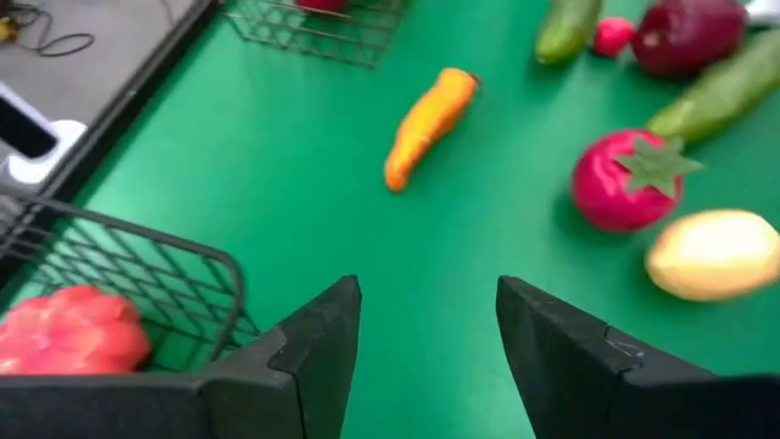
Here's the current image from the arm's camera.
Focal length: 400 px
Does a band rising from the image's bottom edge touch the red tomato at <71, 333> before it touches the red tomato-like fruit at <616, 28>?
Yes
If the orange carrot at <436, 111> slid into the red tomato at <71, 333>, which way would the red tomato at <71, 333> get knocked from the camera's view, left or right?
Left
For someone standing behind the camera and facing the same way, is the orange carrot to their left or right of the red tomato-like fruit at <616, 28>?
Left
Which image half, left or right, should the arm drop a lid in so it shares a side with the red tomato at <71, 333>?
Left
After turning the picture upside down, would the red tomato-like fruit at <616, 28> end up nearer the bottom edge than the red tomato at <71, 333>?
Yes
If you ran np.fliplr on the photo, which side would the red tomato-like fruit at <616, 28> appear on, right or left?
Left
